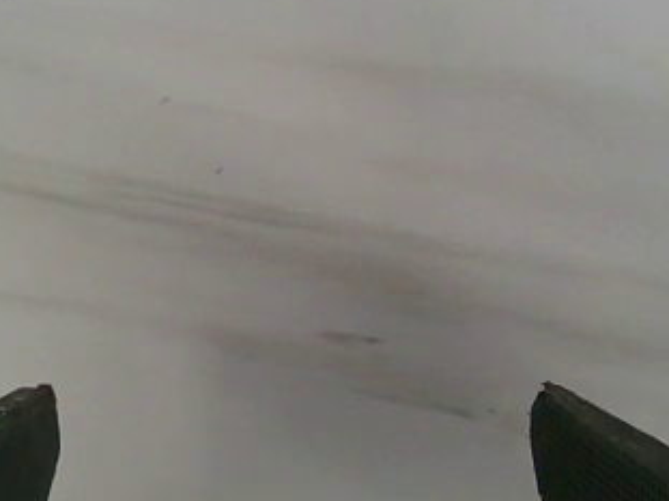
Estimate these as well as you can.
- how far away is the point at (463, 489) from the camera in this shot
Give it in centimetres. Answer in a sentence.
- Measured from the camera, the point at (463, 489) is 20.9 cm away.
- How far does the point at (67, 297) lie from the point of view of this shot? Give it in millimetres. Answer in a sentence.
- The point at (67, 297) is at a depth of 230 mm.
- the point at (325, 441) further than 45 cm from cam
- No
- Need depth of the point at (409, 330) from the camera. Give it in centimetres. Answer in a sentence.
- Looking through the camera, the point at (409, 330) is about 22.8 cm away.
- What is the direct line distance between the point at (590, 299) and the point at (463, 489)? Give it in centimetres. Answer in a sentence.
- The distance from the point at (590, 299) to the point at (463, 489) is 6.4 cm.
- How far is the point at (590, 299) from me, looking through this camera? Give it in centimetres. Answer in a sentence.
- From where the picture was taken, the point at (590, 299) is about 23.2 cm away.
